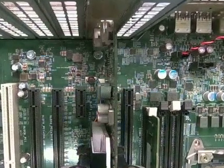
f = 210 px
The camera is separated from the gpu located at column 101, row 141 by 12.2 cm.
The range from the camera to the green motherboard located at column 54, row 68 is 17.8 cm.
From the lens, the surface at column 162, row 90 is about 19.3 cm away.
